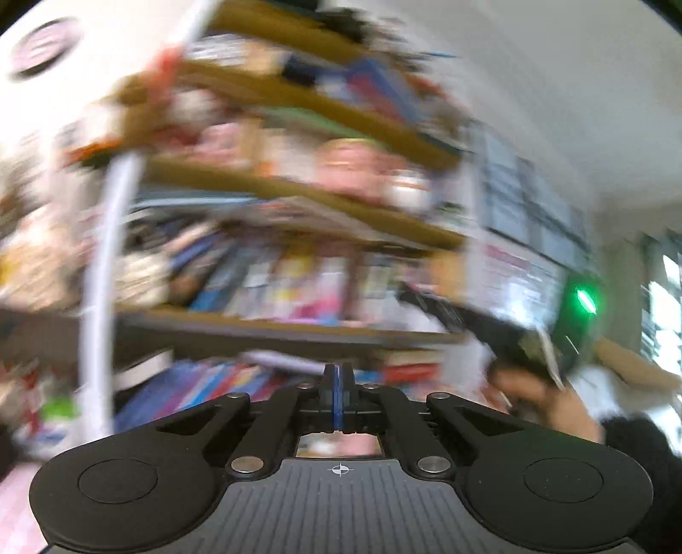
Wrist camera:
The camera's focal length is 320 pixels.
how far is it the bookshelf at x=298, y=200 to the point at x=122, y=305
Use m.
0.390 m.
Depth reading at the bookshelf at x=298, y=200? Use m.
0.607 m.
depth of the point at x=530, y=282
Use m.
1.633 m.
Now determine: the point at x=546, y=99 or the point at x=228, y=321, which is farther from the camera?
The point at x=546, y=99.
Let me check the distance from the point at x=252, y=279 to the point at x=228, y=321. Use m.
0.124 m.
